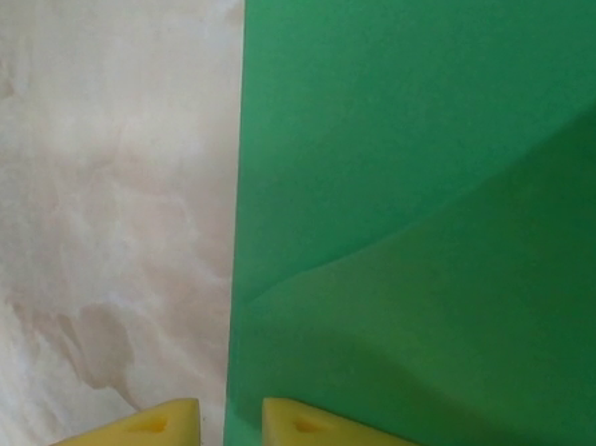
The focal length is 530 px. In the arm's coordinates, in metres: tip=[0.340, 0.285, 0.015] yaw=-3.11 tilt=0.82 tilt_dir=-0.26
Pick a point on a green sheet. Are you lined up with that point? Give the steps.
Green sheet: at (445, 278)
Where the gripper would land if lowered straight down: (252, 412)
Error right in the image ~ 0.034 m
Error up in the image ~ 0.035 m
Image right, in the arm's axes = (cos(yaw), sin(yaw)) = (cos(-3.11), sin(-3.11)) = (-1.000, -0.032)
Image up, in the arm's axes = (-sin(yaw), cos(yaw)) = (0.032, -1.000)
Move = error right * image right + error up * image up = 0.034 * (-1.000, -0.032) + 0.035 * (0.032, -1.000) = (-0.033, -0.036) m
Target = tip + move = (0.340, 0.285) + (-0.033, -0.036) = (0.307, 0.249) m
Distance to move = sqrt((-0.033)**2 + (-0.036)**2) = 0.049 m
Lined up (within 0.02 m)? 0.049 >= 0.02, so no
